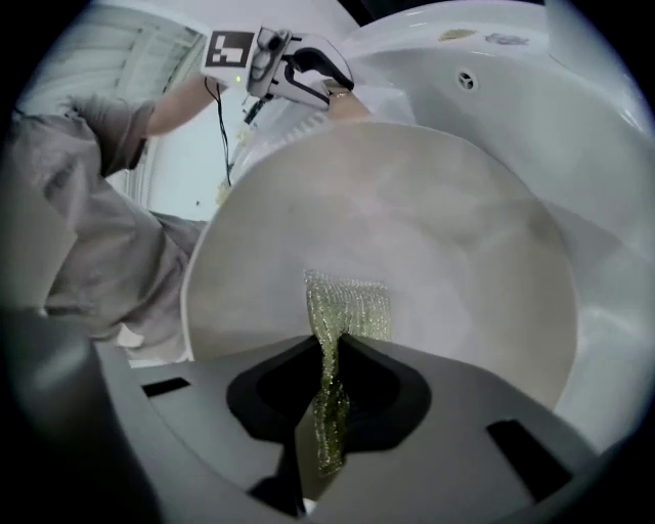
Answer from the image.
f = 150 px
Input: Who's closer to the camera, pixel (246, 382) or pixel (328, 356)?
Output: pixel (246, 382)
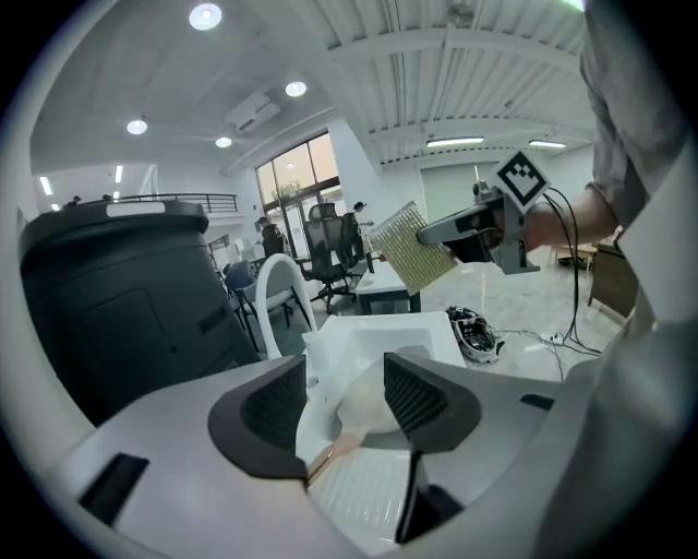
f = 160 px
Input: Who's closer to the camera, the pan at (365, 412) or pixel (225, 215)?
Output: pan at (365, 412)
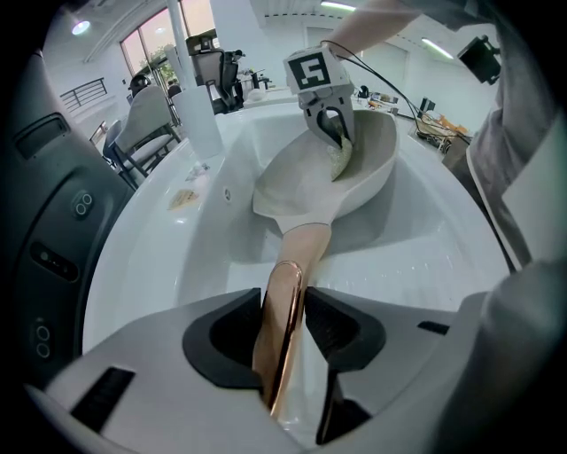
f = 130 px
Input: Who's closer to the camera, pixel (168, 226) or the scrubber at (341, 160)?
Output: pixel (168, 226)
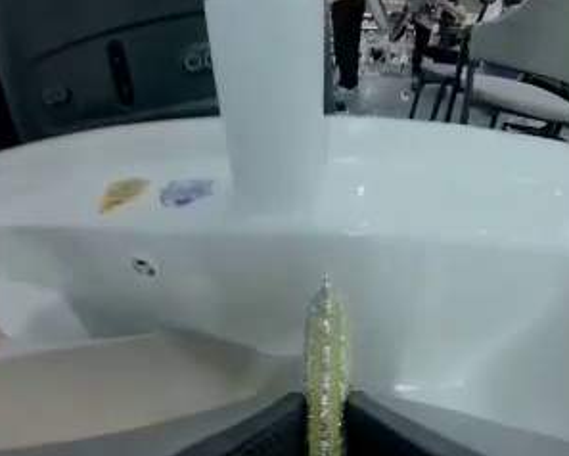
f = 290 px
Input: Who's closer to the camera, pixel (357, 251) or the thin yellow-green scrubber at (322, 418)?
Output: thin yellow-green scrubber at (322, 418)
